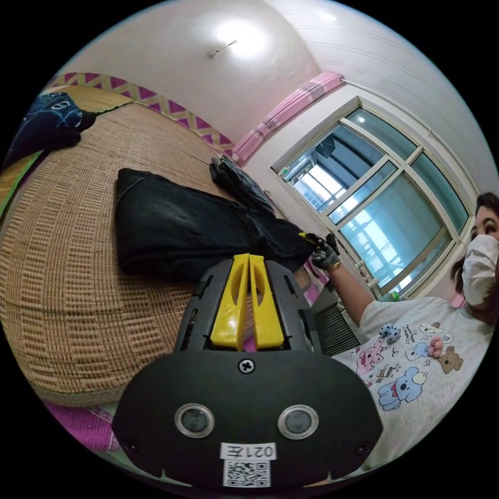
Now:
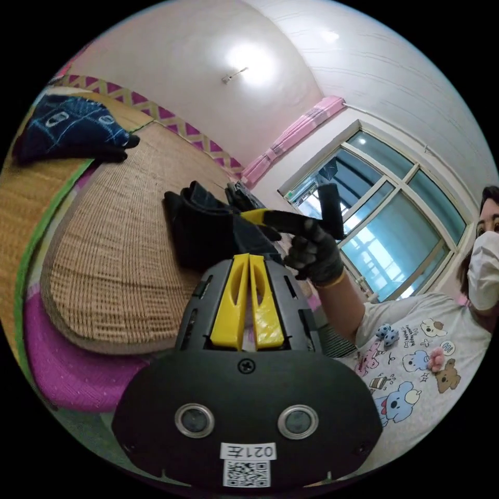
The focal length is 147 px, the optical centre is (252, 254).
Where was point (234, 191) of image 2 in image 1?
[218, 165]
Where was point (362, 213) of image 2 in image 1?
[361, 195]
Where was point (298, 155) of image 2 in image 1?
[293, 130]
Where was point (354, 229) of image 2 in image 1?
[352, 211]
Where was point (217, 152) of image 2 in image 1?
[204, 129]
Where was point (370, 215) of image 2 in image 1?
[369, 197]
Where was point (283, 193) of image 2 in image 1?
[277, 170]
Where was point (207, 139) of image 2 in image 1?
[193, 116]
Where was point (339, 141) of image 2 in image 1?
[337, 116]
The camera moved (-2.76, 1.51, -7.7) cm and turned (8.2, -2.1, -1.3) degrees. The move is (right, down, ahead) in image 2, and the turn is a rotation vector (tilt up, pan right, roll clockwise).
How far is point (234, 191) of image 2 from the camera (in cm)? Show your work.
Same point in image 1: (218, 165)
Lens distortion: too large to triangulate
Depth by eye ≈ 70.6 cm
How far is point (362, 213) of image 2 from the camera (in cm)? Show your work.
Same point in image 1: (361, 195)
Lens distortion: too large to triangulate
Depth by eye ≈ 146.5 cm
